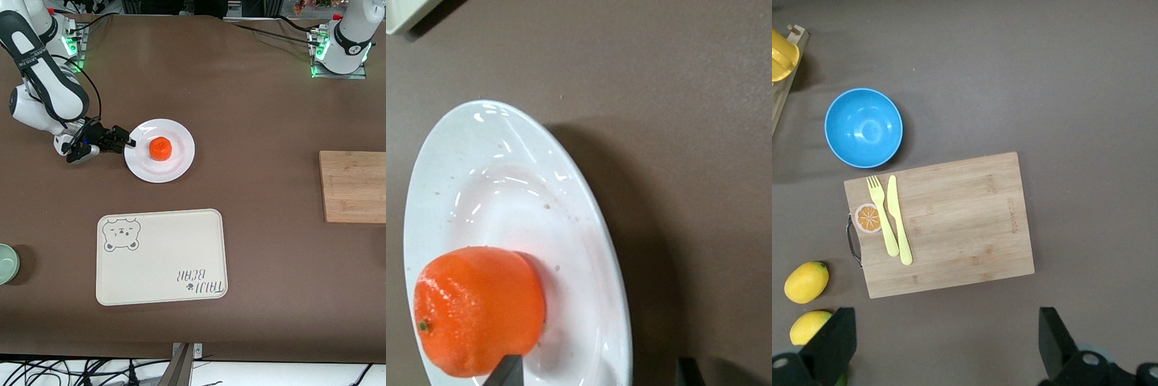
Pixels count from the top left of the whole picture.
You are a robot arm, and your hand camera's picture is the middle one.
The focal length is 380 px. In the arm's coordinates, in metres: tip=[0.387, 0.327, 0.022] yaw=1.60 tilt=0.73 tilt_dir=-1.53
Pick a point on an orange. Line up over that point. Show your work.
Orange: at (479, 310)
Going straight down, the gripper lands at: (614, 368)
Error right in the picture ~ -0.066 m
Error up in the picture ~ 0.019 m
Picture right, in the arm's axes = (cos(yaw), sin(yaw)) = (cos(1.60), sin(1.60)) = (-0.029, 1.000)
Picture up, in the arm's axes = (-sin(yaw), cos(yaw)) = (-1.000, -0.029)
Move = error right * picture right + error up * picture up = -0.066 * (-0.029, 1.000) + 0.019 * (-1.000, -0.029) = (-0.017, -0.067) m
New position = tip + move = (0.387, 0.327) + (-0.017, -0.067) = (0.370, 0.260) m
Length of the move = sqrt((-0.017)**2 + (-0.067)**2) = 0.069 m
Lined up to begin with (within 0.02 m)? 0.069 >= 0.02, so no
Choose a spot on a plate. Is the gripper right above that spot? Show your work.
Plate: at (506, 183)
Going straight down, the gripper lands at: (614, 368)
Error right in the picture ~ -0.098 m
Error up in the picture ~ 0.083 m
Picture right, in the arm's axes = (cos(yaw), sin(yaw)) = (cos(1.60), sin(1.60)) = (-0.029, 1.000)
Picture up, in the arm's axes = (-sin(yaw), cos(yaw)) = (-1.000, -0.029)
Move = error right * picture right + error up * picture up = -0.098 * (-0.029, 1.000) + 0.083 * (-1.000, -0.029) = (-0.080, -0.100) m
New position = tip + move = (0.387, 0.327) + (-0.080, -0.100) = (0.307, 0.227) m
Length of the move = sqrt((-0.080)**2 + (-0.100)**2) = 0.128 m
Lined up (within 0.02 m)? 0.128 >= 0.02, so no
